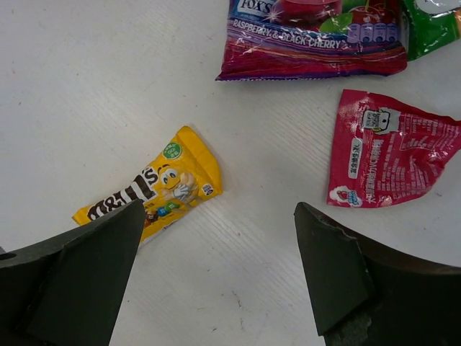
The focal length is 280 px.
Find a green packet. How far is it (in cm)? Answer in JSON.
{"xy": [431, 21], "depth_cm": 17.0}
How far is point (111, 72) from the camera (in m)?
0.259
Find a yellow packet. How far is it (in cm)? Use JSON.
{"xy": [183, 178], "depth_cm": 22.7}
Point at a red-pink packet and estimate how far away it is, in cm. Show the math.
Pixel: (394, 148)
Edge pixels: (389, 205), (402, 103)
Apparent size = √((402 − 389)² + (205 − 103)²) = 103 px
Real size ≈ 7.4 cm
Depth = focal length × real size / apparent size = 280 × 7.4 / 103 = 20.1 cm
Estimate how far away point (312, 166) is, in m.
0.227
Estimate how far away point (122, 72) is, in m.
0.257
